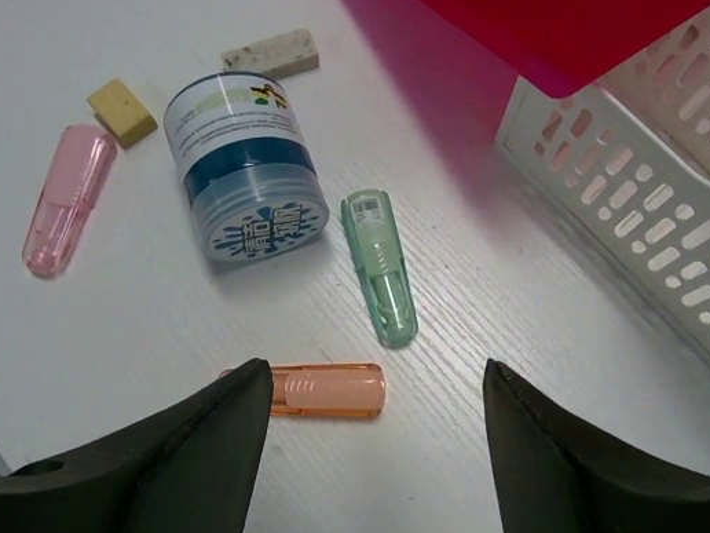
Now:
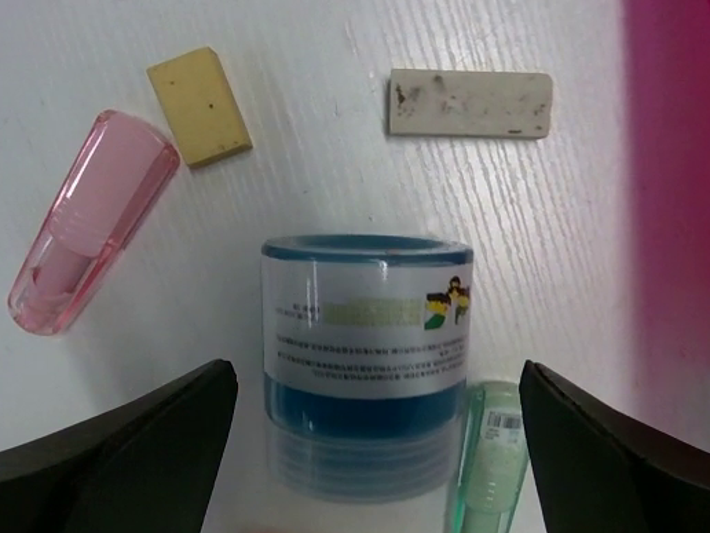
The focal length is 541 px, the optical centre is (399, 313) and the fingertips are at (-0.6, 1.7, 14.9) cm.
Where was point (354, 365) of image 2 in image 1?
[221, 127]
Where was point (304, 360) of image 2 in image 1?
[195, 141]
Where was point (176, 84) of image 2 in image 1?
[103, 99]
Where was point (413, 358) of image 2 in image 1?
[254, 117]
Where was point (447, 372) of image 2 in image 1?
[282, 130]
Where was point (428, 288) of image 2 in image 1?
[250, 84]
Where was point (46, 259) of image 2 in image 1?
[43, 220]
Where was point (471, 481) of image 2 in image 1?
[364, 257]
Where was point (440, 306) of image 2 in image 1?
[262, 94]
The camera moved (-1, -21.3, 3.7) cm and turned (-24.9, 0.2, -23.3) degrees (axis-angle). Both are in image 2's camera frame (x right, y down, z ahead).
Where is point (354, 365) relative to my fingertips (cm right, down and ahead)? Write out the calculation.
Match in image 1: (221, 127)
Lens distortion: small
With the camera's turn undone = (221, 127) rotated by (24.9, -0.2, 23.3) degrees = (334, -288)
Disparity in y = -288 - 365 = -653 px
Pixels from centre = -288 - 313 = -601 px
Depth = (focal length · move down - pixels from centre · move ahead) / disparity = (541 · (-21.3) - (-601) · 3.7) / (-653) = (-11523.3 - (-2223.7)) / (-653) = -9299.6 / (-653) = 14.2 cm
Right of the camera = (x - centre x) · depth / focal length = (354 - 399) · 14.2 / 541 = -1.2 cm
Down from the camera = (y - centre y) · depth / focal length = (365 - 313) · 14.2 / 541 = 1.4 cm
Offset = (right, down, depth) - fingertips = (-1.2, 1.4, 14.2) - (-0.6, 1.7, 14.9) = (-0.6, -0.3, -0.7) cm
Is that point where the fingertips would close? yes
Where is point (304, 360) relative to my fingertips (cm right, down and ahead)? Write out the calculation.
Match in image 1: (195, 141)
Lens distortion: small
With the camera's turn undone = (195, 141) rotated by (24.9, -0.2, 23.3) degrees = (296, -281)
Disparity in y = -281 - 360 = -641 px
Pixels from centre = -281 - 313 = -594 px
Depth = (focal length · move down - pixels from centre · move ahead) / disparity = (541 · (-21.3) - (-594) · 3.7) / (-641) = (-11523.3 - (-2197.8)) / (-641) = -9325.5 / (-641) = 14.5 cm
Right of the camera = (x - centre x) · depth / focal length = (304 - 399) · 14.5 / 541 = -2.5 cm
Down from the camera = (y - centre y) · depth / focal length = (360 - 313) · 14.5 / 541 = 1.3 cm
Offset = (right, down, depth) - fingertips = (-2.5, 1.3, 14.5) - (-0.6, 1.7, 14.9) = (-1.9, -0.4, -0.4) cm
Is that point where the fingertips would close? yes
